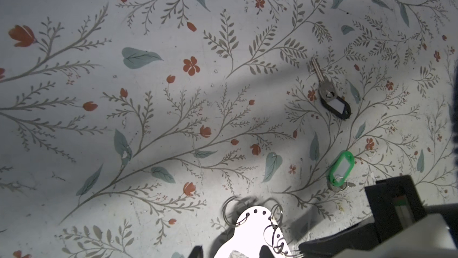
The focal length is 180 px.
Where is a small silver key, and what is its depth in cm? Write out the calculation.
Pixel: (326, 87)
Edges: (311, 59), (332, 100)
Apparent size = √((332 − 311)² + (100 − 59)²) = 46 px
True size ≈ 5.3 cm
Depth = focal length × true size / apparent size = 180 × 5.3 / 46 = 20.7 cm
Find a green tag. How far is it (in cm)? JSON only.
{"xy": [342, 167], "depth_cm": 22.5}
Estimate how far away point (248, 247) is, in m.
0.187
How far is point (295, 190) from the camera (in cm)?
20.7
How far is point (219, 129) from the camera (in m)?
0.183
